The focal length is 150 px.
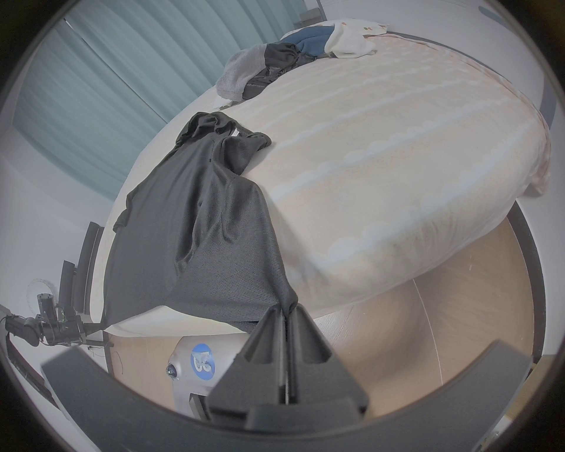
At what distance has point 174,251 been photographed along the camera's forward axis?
0.179 meters

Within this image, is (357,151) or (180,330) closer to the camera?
(357,151)

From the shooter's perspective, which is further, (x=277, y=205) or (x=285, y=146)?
(x=285, y=146)

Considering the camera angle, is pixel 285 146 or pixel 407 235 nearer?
pixel 407 235

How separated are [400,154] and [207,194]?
215 millimetres

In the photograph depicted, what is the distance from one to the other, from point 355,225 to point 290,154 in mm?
112

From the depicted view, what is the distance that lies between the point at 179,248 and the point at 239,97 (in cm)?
37.9

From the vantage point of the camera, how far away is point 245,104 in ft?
1.011

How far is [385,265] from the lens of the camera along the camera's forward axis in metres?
0.106

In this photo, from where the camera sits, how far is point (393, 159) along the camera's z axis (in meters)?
0.117

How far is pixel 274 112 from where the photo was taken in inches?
9.13

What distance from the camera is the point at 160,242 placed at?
0.687 ft

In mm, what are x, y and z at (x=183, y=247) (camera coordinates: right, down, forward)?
(-126, 28, 175)

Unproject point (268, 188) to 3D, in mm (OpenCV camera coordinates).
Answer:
(-15, -41, 161)

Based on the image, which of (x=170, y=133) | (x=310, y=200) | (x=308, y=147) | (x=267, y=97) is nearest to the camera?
(x=310, y=200)

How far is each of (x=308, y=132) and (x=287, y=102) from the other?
0.403ft

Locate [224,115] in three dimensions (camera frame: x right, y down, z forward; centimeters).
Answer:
(-11.8, -23.1, 26.1)

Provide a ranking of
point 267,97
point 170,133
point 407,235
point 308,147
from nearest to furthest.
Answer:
point 407,235 → point 308,147 → point 267,97 → point 170,133

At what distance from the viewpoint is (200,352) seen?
0.928 ft

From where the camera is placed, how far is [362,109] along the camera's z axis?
15.9cm

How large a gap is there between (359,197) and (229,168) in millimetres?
153

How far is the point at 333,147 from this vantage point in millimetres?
150

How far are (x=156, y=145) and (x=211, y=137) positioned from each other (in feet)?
2.363
